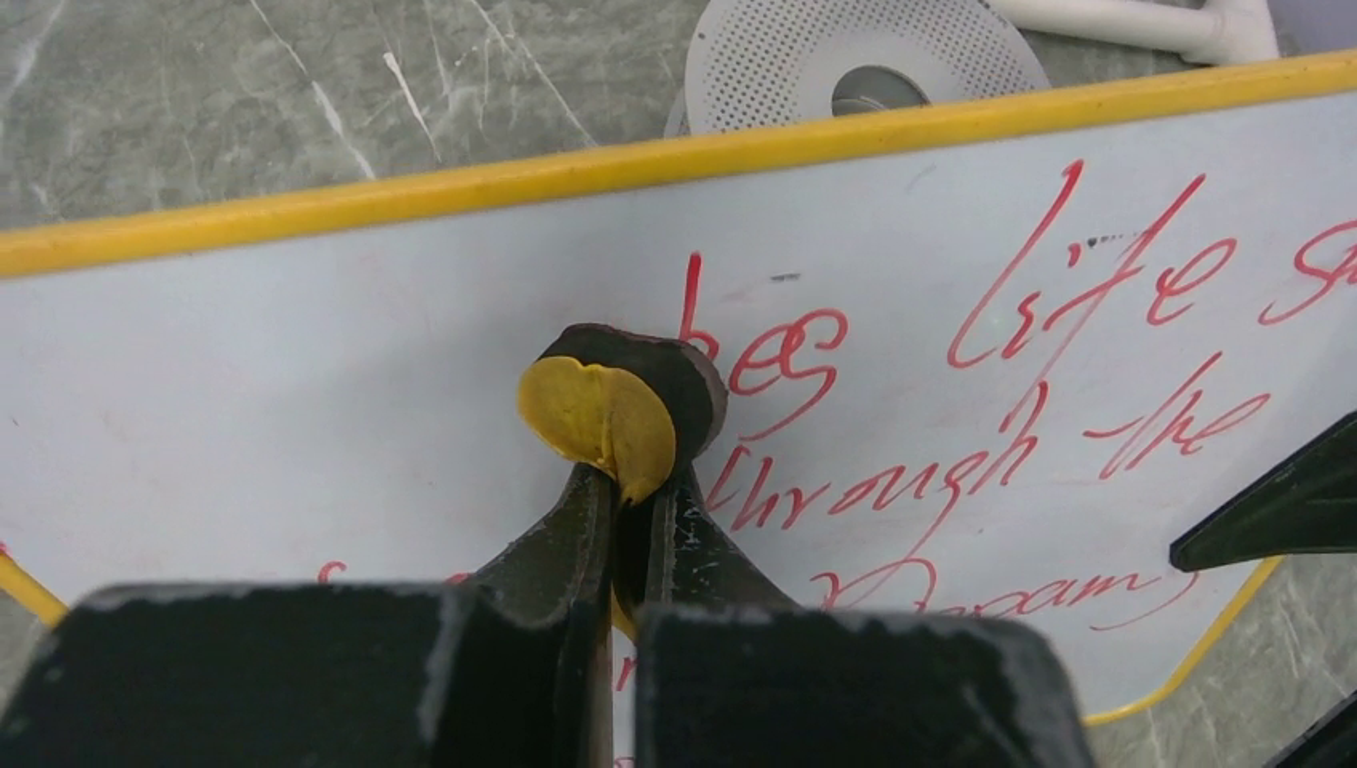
* **more remote of the round perforated grey disc and the small round eraser:** the round perforated grey disc
* **the small round eraser_width:** 32 millimeters
* **the small round eraser at (600,413) to the round perforated grey disc at (770,66) straight line:** 267 millimeters
